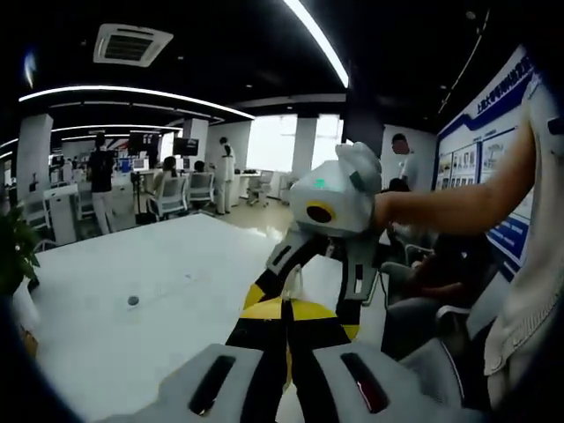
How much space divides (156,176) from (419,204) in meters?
2.81

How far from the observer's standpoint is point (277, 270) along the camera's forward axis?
0.19 meters

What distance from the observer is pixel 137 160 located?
2405 millimetres

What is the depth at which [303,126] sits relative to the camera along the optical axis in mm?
4927

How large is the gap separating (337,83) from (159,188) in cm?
374.4

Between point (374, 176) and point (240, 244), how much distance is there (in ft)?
2.54

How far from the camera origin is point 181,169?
3.26m

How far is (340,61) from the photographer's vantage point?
1.68 metres

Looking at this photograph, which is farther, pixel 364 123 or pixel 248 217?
pixel 248 217

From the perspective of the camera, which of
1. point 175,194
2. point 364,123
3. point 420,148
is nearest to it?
point 364,123

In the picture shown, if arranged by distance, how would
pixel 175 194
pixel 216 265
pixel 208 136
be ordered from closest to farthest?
pixel 216 265
pixel 175 194
pixel 208 136

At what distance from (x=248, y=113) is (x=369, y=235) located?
244.22 inches

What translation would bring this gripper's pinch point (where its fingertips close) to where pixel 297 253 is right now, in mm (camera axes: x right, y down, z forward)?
(15, -6, 70)

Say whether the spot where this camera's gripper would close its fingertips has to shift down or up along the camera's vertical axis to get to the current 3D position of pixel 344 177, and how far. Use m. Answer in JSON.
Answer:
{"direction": "up", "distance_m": 0.078}

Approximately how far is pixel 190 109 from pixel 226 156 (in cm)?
307.9

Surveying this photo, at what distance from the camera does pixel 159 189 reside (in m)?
2.11

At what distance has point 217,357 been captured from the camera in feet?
0.15

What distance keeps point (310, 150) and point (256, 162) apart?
5.785 ft

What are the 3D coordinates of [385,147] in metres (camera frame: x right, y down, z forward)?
(2.465, -1.585, 3.946)

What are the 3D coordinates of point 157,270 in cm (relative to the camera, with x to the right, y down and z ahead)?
(-45.0, 20.7, 51.5)

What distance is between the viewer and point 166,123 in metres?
5.42

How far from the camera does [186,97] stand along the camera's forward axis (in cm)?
323.7

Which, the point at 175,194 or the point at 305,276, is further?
the point at 175,194

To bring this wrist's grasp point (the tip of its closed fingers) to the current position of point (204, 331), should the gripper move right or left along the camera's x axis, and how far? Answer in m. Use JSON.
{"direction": "left", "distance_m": 0.190}

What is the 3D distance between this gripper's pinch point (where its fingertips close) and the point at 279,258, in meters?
0.07

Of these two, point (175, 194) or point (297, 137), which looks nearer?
point (175, 194)

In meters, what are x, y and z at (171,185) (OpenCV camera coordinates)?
(-1.591, -0.365, 2.228)
